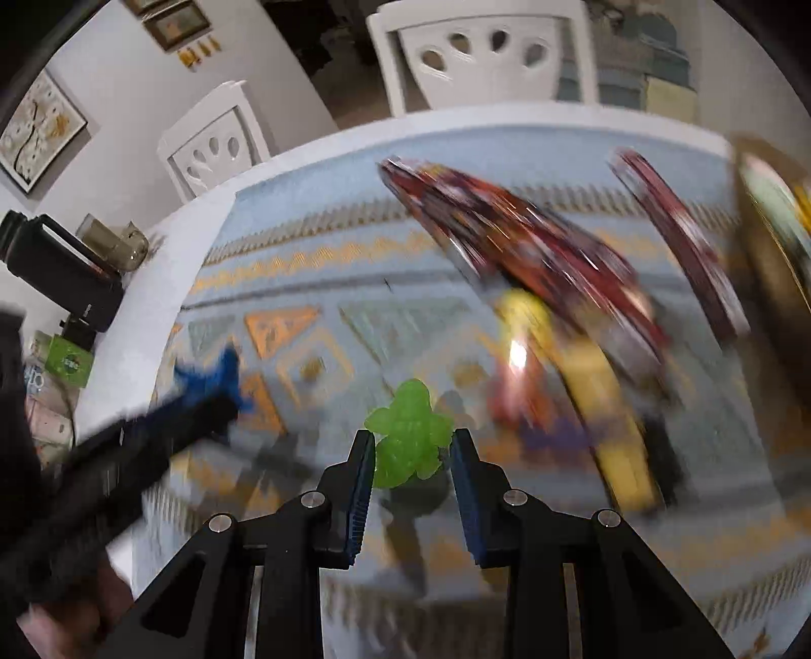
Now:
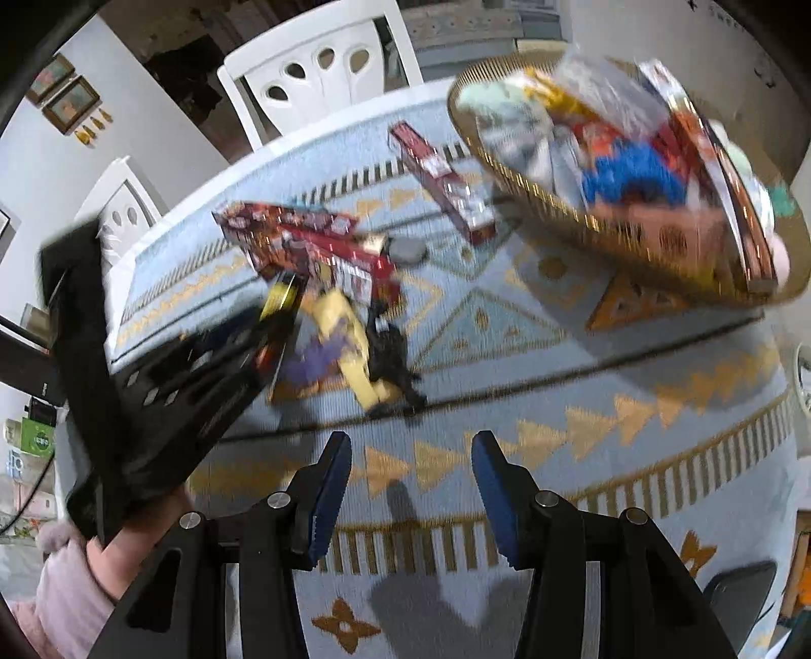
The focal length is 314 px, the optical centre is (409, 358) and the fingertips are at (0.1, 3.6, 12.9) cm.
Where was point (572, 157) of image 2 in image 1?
out of view
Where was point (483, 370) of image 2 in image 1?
[717, 483]
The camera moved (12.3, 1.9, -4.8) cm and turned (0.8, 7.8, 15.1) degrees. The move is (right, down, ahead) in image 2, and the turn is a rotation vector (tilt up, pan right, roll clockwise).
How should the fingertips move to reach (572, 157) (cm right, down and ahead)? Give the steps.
Same point in image 1: out of view, so can't triangulate
Depth by eye ≈ 12.3 cm
Right of the camera ≈ 8.5 cm
Down from the camera ≈ -10.5 cm
From the fingertips = (right, down, depth) - fingertips = (8.5, -10.5, 12.3) - (0.1, 3.6, 12.9) = (8.4, -14.1, -0.6) cm
Between the fingers? no
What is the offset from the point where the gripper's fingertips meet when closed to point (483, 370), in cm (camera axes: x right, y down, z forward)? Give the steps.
Same point in image 1: (717, 483)
Lens distortion: too large to triangulate
Depth by eye ≈ 16.3 cm
Right of the camera = (x - centre x) × depth / focal length = (483 - 409) × 16.3 / 314 = 3.8 cm
Down from the camera = (y - centre y) × depth / focal length = (370 - 358) × 16.3 / 314 = 0.6 cm
From the fingertips = (right, down, depth) - fingertips = (3.8, 0.6, 16.3) - (0.1, 3.6, 12.9) = (3.7, -3.0, 3.4) cm
Between the fingers? no
